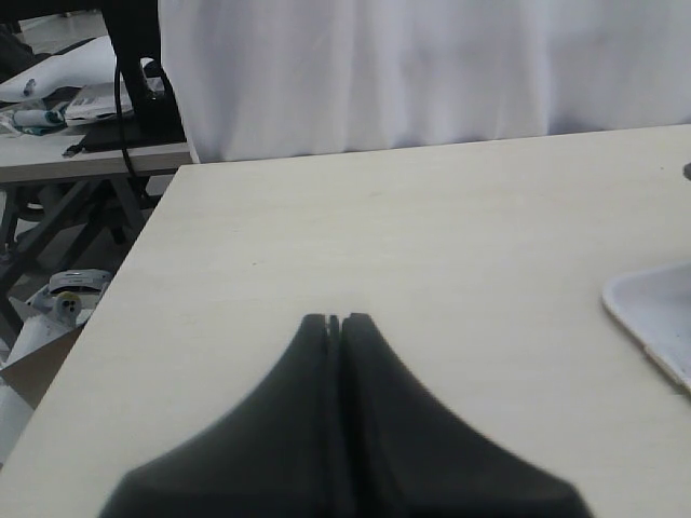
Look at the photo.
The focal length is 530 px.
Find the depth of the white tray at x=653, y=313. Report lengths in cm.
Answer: 38.1 centimetres
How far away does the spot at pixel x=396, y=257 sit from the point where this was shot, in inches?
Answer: 18.5 inches
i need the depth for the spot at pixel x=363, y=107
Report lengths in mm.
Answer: 641 millimetres
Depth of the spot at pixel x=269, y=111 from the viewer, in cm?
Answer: 64.7 centimetres
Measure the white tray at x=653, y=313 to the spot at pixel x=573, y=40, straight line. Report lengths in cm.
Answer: 35.9 centimetres
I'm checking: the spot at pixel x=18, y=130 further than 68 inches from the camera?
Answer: no
